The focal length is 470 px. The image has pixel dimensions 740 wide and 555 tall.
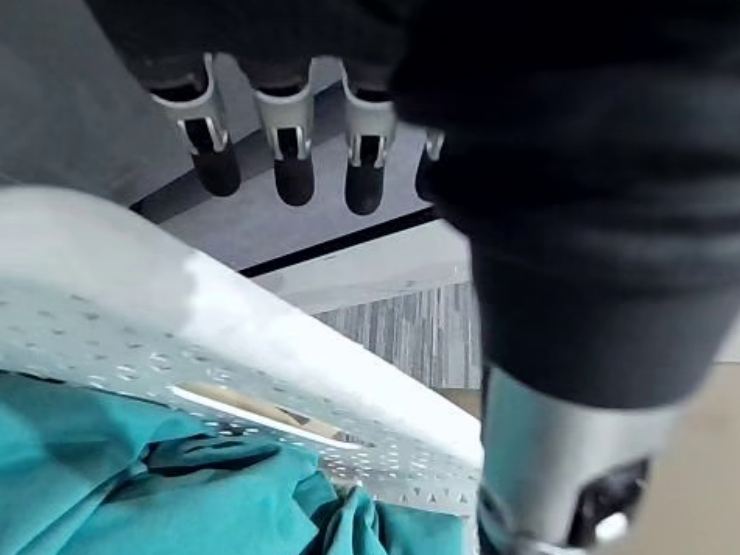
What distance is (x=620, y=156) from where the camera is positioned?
52mm

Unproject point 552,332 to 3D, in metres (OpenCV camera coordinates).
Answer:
(0.025, 0.008, 0.066)

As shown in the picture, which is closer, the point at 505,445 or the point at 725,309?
the point at 725,309

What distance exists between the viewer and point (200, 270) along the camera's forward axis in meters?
0.104

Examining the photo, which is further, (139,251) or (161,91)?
(161,91)

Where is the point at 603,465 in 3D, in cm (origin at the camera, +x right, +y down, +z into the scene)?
(3.7, 3.0, 7.8)

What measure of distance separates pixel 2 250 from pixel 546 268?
8.5cm

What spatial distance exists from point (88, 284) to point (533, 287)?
0.079 m

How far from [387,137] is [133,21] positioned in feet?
0.357

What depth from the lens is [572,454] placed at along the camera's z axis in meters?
0.077

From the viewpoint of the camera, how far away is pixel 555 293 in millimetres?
63

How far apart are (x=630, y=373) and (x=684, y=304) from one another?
0.011 m

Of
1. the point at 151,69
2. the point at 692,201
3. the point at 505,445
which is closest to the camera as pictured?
the point at 692,201

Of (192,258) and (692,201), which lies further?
(192,258)

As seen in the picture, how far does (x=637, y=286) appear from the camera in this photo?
60 millimetres

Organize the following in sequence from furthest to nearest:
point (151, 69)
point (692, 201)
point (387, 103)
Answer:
point (387, 103) → point (151, 69) → point (692, 201)

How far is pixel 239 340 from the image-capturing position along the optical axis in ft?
0.371

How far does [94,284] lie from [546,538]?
0.099 metres

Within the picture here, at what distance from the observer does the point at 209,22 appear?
0.066 meters

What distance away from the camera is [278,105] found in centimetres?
15.2

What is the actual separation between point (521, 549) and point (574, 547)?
0.010 metres

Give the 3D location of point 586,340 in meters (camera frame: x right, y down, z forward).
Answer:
(0.028, 0.008, 0.065)

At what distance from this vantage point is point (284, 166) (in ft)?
0.595
